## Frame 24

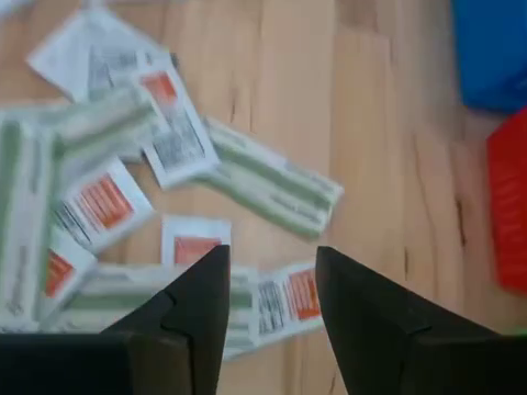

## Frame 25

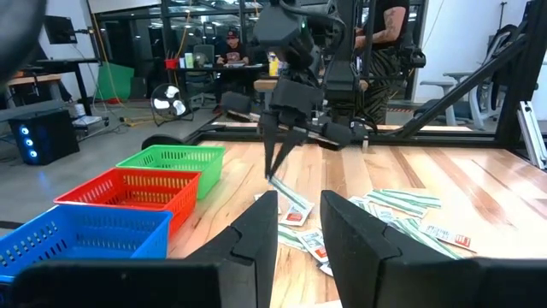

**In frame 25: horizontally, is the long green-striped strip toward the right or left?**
Right.

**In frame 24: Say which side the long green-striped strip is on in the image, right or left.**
Left.

